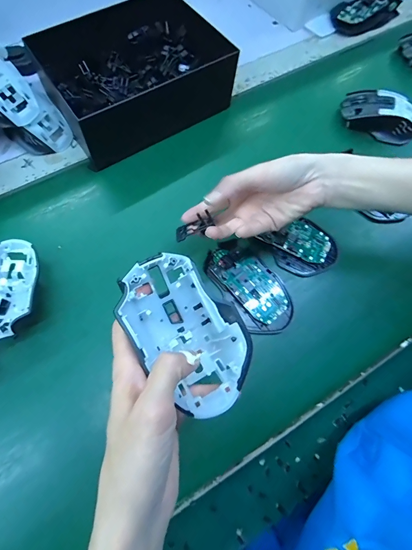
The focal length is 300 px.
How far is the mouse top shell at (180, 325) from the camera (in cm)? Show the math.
Edges: (128, 271), (238, 398)
True size: about 12.4 cm
Size in pixels = sqrt((238 - 128)^2 + (398 - 271)^2) = 168 px
Depth = focal length * true size / size in pixels = 300 * 12.4 / 168 = 22.1 cm
